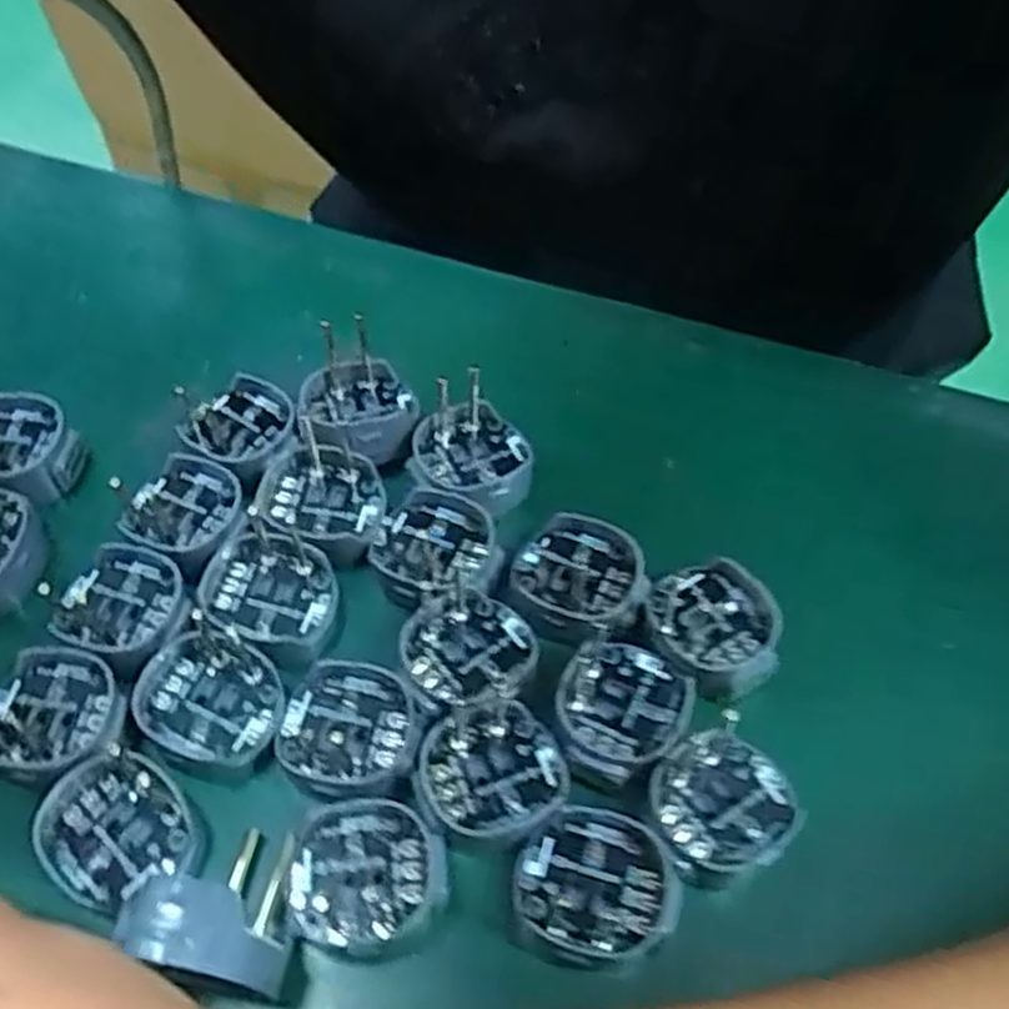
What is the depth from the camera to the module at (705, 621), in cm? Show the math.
Edge pixels: (664, 576), (767, 680)
Physical size parallel to the image plane ≈ 3.1 cm
Size in pixels = √((767 − 664)² + (680 − 576)²) = 146 px
Focal length ≈ 990 px
Distance = focal length × physical size ÷ size in pixels = 990 × 3.1 ÷ 146 = 21.0 cm
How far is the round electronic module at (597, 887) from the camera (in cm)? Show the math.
Edge pixels: (510, 886), (682, 886)
Physical size parallel to the image plane ≈ 3.0 cm
Size in pixels = 682 − 510 = 172 px
Distance = focal length × physical size ÷ size in pixels = 990 × 3.0 ÷ 172 = 17.3 cm
